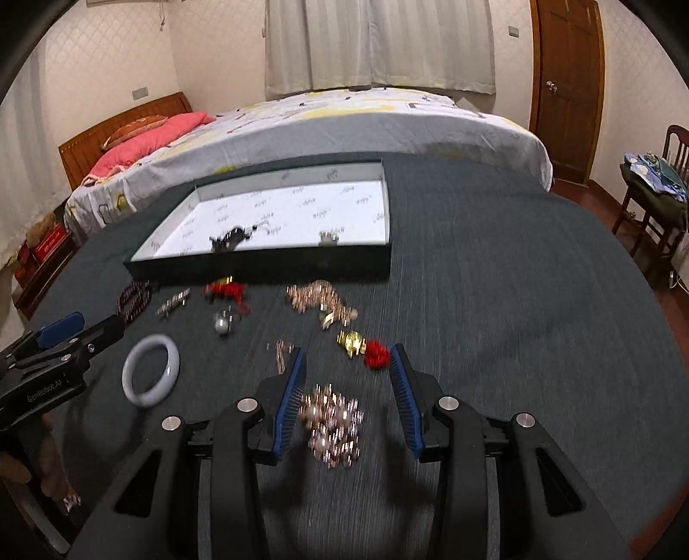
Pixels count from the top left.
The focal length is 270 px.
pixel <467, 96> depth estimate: 56 inches
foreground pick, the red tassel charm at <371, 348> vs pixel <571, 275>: the red tassel charm at <371, 348>
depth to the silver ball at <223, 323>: 8 inches
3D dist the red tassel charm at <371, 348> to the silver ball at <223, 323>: 5 inches
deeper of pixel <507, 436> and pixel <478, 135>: pixel <478, 135>
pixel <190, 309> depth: 9 inches
